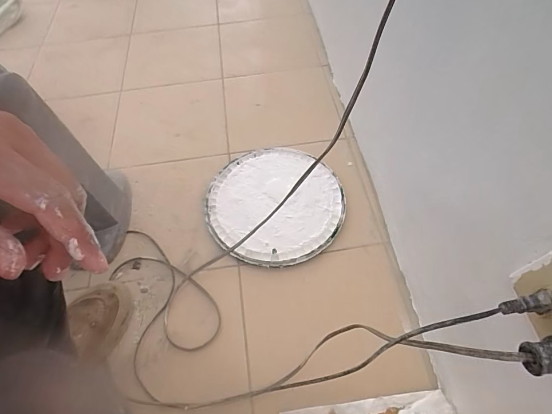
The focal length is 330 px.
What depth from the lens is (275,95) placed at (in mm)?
953

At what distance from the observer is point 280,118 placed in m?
0.970

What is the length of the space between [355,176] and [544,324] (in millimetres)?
532

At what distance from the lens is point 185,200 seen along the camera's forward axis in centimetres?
78.0

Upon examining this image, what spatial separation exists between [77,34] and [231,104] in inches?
30.66

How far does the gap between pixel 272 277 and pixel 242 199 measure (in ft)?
0.628

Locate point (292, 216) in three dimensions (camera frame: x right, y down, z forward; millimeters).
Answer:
(36, 20, 718)

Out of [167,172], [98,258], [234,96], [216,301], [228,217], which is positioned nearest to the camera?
[98,258]

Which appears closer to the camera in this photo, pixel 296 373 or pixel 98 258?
pixel 98 258

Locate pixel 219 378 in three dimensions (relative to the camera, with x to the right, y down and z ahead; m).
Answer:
(-0.097, 0.293, 0.568)

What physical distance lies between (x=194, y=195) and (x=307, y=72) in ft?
1.743

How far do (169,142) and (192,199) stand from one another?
23.2 centimetres

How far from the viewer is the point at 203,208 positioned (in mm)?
759

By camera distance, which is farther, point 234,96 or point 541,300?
point 234,96

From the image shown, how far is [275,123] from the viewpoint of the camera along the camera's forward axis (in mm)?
988

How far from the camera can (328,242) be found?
690mm

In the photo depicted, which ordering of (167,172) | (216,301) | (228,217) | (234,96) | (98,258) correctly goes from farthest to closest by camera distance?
(234,96)
(167,172)
(228,217)
(216,301)
(98,258)

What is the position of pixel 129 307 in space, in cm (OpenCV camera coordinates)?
(-27.0, 18.6, 61.5)

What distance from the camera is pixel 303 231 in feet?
2.296

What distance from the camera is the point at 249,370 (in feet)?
1.888

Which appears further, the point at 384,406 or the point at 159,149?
the point at 159,149

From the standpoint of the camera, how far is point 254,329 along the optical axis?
623 millimetres

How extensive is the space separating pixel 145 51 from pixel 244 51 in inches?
15.79
